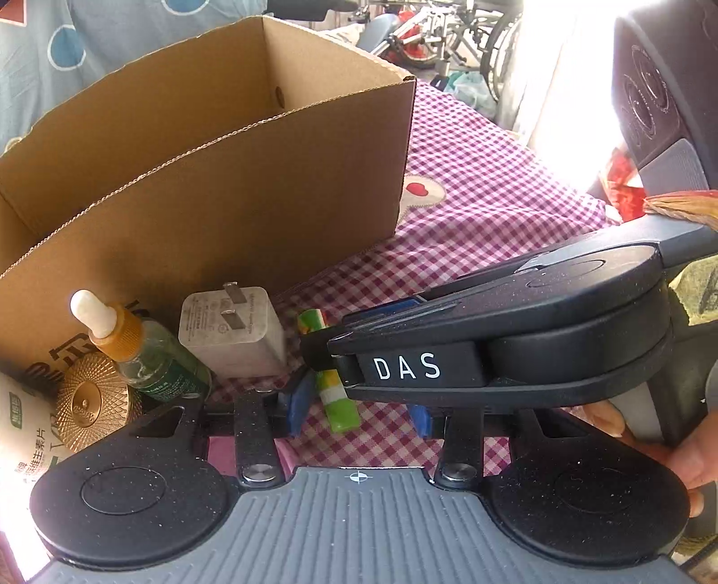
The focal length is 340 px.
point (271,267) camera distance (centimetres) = 16.9
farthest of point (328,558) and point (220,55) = point (220,55)
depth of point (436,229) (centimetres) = 21.5
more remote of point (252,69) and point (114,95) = point (252,69)
